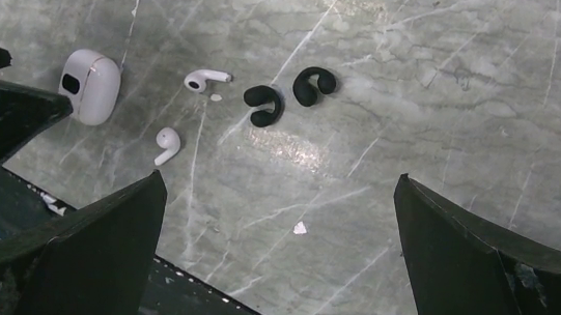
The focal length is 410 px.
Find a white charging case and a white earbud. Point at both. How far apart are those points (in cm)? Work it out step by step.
White charging case: at (90, 81), depth ≈ 29.1 cm
White earbud: at (168, 140), depth ≈ 28.9 cm
Offset across the image ≈ 7.1 cm
Depth offset = 29.1 - 28.9 = 0.2 cm
Straight-line distance = √(offset across the image² + depth offset²) = √(7.1² + 0.2²) = 7.1 cm
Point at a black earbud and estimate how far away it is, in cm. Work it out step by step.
Pixel: (258, 95)
Opposite edges: (259, 86), (271, 125)
Size in pixels = √((271 - 259)² + (125 - 86)²) = 41 px
True size ≈ 2.6 cm
Depth = focal length × true size / size in pixels = 410 × 2.6 / 41 = 26.0 cm
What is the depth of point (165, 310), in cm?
31.6
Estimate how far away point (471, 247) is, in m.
0.086
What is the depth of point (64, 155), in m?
0.338
